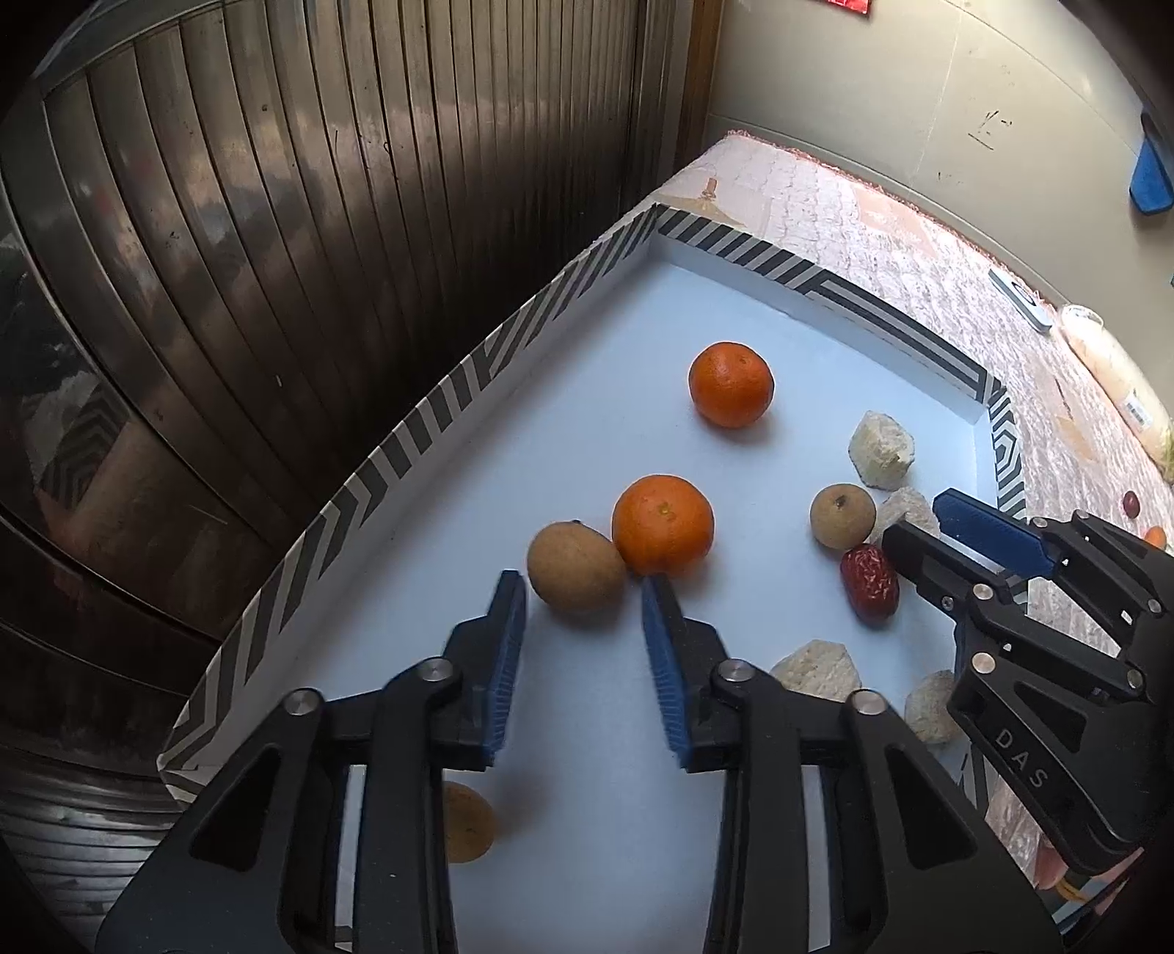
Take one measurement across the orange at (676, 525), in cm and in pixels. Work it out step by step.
True size ≈ 3.0 cm
Edges: (612, 525), (713, 525)
Size in pixels = 713 - 612 = 101 px
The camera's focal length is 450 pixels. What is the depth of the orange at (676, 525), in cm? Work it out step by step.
Depth = focal length · true size / size in pixels = 450 · 3.0 / 101 = 13.4 cm
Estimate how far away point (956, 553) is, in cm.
10.4
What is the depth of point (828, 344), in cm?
20.9
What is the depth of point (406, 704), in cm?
6.6
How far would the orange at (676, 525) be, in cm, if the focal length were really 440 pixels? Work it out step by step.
Depth = focal length · true size / size in pixels = 440 · 3.0 / 101 = 13.1 cm
